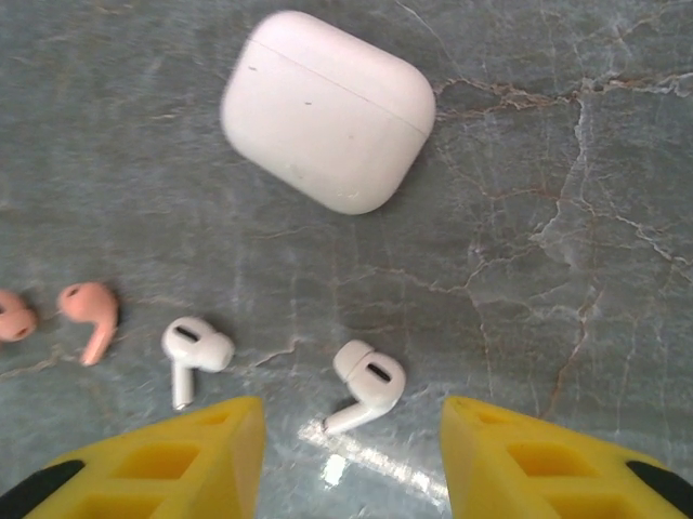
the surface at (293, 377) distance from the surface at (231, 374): 0.9 in
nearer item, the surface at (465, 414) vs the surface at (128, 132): the surface at (465, 414)
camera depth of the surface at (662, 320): 4.3 in
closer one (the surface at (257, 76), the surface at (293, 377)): the surface at (257, 76)
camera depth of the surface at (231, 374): 5.8 in
